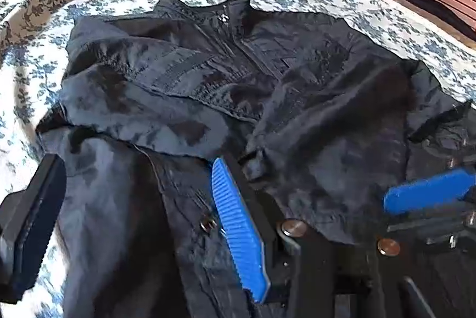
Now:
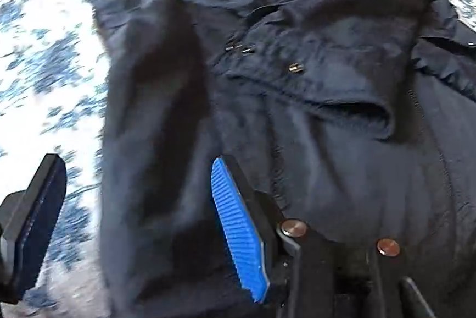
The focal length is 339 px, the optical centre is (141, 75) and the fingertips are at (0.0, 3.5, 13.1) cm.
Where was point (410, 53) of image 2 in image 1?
[405, 176]
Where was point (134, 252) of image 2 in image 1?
out of view
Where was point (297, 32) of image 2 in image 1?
[283, 188]
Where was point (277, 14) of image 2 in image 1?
[256, 163]
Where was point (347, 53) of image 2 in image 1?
[342, 213]
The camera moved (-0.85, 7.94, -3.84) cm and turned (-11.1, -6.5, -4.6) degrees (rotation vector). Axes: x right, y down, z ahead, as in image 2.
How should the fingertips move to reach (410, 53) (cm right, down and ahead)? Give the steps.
In image 1: (405, 176)
Lens distortion: too large to triangulate
Estimated depth: about 22.8 cm
Right of the camera: about 23.7 cm
Down from the camera: about -2.0 cm
Offset = (right, down, depth) - fingertips = (23.7, -2.0, 22.8) - (0.0, 3.5, 13.1) = (23.7, -5.5, 9.7) cm
Between the fingers? no
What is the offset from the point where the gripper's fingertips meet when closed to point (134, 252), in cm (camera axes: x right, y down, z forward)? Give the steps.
In image 1: out of view, so can't triangulate
Estimated depth: about 12.7 cm
Right of the camera: about -0.3 cm
Down from the camera: about 7.3 cm
Offset = (right, down, depth) - fingertips = (-0.3, 7.3, 12.7) - (0.0, 3.5, 13.1) = (-0.3, 3.8, -0.4) cm
Between the fingers? no
